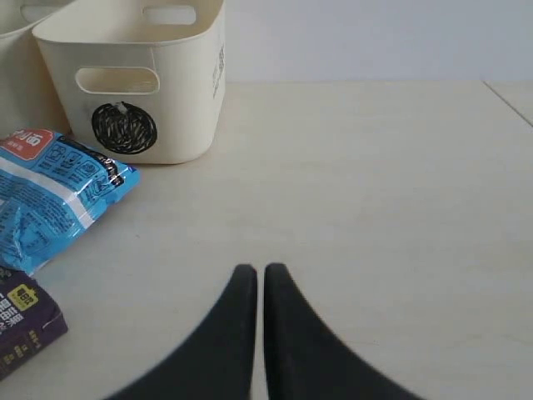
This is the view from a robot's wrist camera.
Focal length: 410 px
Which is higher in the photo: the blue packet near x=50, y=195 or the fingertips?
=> the blue packet near x=50, y=195
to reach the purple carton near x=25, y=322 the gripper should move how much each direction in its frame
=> 15.8 cm left, 11.2 cm down, 12.7 cm forward
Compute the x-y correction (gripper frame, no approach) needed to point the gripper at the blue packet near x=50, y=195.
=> 17.9 cm left, 6.1 cm down
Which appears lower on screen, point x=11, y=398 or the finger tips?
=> point x=11, y=398
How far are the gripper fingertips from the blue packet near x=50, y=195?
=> 29.4 cm
